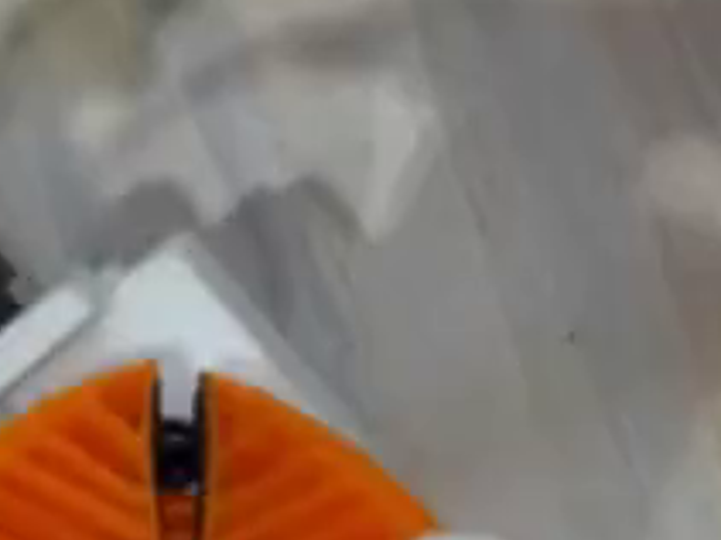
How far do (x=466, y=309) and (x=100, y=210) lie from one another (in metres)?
0.114

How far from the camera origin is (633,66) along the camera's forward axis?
1.196 feet

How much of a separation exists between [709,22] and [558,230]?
6.7cm

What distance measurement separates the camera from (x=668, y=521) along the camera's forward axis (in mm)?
385

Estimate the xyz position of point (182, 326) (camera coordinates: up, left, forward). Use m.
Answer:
(-0.009, 0.029, 0.203)

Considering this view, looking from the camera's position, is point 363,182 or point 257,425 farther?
point 363,182

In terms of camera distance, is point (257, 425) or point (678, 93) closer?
point (257, 425)

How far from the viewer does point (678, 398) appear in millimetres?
379

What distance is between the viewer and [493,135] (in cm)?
37.0

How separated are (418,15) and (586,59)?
0.047 metres

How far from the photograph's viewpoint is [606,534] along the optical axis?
0.387 m

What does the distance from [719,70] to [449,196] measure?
78 millimetres

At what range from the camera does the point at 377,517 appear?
0.169m

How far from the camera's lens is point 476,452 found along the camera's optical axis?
0.385 metres

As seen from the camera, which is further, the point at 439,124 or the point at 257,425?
the point at 439,124

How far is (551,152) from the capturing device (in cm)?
36.9

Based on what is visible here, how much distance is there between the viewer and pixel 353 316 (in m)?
0.381

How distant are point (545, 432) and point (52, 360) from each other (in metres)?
0.213

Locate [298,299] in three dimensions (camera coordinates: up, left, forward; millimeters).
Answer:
(-9, 19, 381)

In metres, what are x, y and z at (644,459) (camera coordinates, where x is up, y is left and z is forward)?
(-0.056, -0.082, 0.383)
